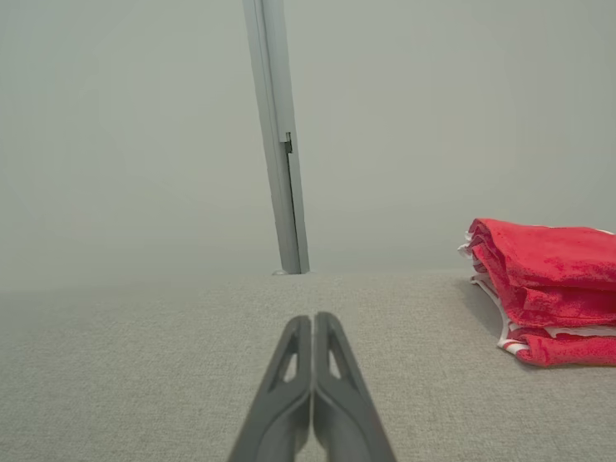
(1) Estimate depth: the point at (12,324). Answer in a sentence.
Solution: The camera is 424 millimetres from the point at (12,324).
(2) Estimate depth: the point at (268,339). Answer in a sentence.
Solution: The camera is 339 millimetres from the point at (268,339).
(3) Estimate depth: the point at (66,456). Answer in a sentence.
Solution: The camera is 233 millimetres from the point at (66,456).
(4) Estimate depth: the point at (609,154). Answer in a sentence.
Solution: The camera is 690 millimetres from the point at (609,154).
